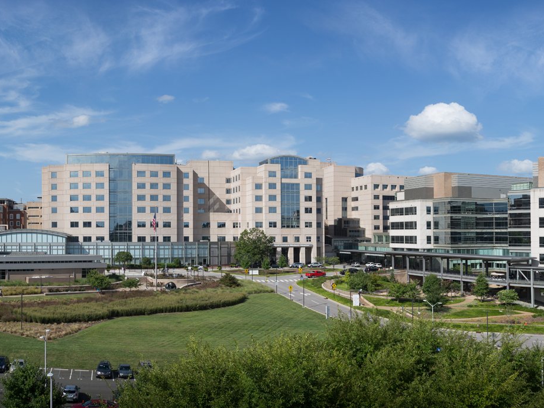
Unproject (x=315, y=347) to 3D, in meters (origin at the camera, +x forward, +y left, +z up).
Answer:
(40.34, -2.55, -8.41)

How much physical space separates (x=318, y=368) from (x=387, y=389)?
3899mm

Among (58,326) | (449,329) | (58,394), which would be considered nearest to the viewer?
(58,394)

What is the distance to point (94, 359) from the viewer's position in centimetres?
5742

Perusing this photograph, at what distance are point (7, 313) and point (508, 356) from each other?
54674mm

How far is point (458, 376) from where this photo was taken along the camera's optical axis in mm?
37286

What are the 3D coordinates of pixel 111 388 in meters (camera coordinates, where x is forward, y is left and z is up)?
(49.42, 11.52, -13.24)

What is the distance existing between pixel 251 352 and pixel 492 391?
12.6 m

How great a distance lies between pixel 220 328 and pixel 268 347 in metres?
38.4

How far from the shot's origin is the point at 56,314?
252ft

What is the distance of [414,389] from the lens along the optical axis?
3553 cm

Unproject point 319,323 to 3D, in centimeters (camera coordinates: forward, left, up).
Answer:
(7887, -546, -1367)

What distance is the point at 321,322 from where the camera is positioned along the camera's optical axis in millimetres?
79250

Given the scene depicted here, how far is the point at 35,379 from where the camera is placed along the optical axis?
3942cm

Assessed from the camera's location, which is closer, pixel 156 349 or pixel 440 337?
pixel 440 337

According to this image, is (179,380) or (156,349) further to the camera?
(156,349)

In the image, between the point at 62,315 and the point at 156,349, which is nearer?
the point at 156,349

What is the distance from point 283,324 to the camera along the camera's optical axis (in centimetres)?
7856

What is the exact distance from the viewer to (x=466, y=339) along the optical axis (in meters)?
48.8

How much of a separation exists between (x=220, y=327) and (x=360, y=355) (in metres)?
34.2

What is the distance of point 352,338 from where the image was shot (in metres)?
45.2

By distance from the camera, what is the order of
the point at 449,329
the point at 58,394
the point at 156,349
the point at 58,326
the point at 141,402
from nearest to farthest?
the point at 141,402 < the point at 58,394 < the point at 449,329 < the point at 156,349 < the point at 58,326

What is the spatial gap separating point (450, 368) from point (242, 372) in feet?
48.5
